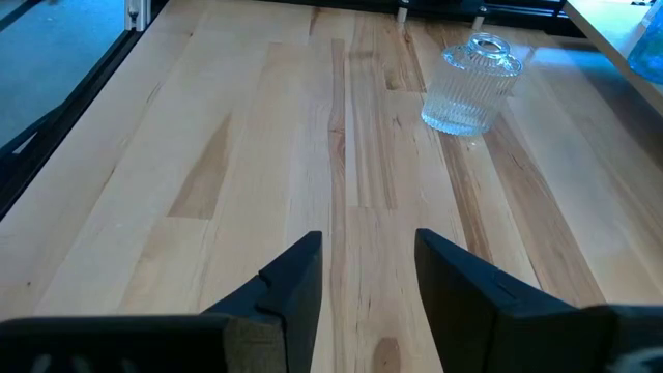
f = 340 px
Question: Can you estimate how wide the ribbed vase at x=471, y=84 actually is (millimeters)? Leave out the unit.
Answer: 69

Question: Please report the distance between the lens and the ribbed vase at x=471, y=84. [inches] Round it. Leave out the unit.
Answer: 11

